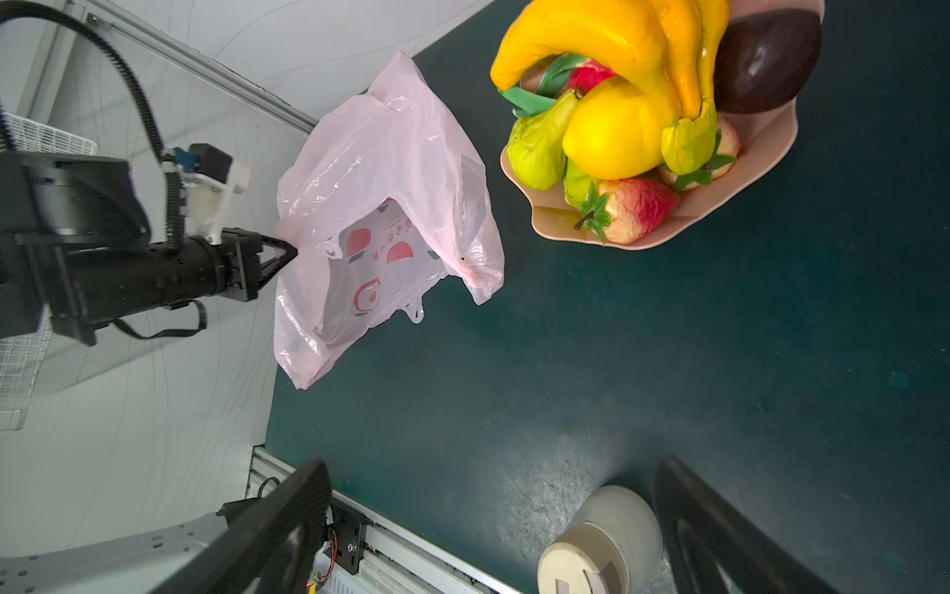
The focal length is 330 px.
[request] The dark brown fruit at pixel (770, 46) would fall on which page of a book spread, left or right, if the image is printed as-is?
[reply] right
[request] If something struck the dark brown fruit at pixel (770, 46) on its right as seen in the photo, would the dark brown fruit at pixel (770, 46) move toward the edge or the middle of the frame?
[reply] the middle
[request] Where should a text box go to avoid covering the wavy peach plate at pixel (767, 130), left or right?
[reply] left
